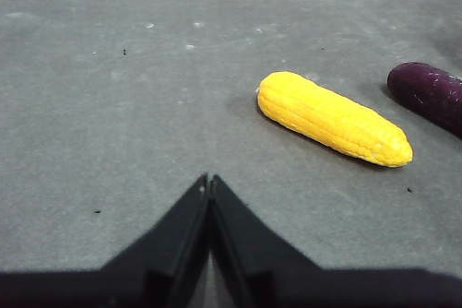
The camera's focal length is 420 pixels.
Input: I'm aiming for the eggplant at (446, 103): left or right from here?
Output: right
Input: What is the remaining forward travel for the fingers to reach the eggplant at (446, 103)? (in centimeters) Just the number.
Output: 22
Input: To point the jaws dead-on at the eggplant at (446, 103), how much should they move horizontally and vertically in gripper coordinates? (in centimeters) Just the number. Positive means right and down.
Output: (20, 5)
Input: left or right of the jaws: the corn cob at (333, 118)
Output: right
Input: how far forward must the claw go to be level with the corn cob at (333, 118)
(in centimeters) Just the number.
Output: 18
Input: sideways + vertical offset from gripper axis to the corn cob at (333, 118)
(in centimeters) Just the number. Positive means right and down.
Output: (10, 5)
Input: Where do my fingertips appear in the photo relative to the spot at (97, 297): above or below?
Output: above
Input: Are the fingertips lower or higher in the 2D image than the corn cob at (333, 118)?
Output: lower
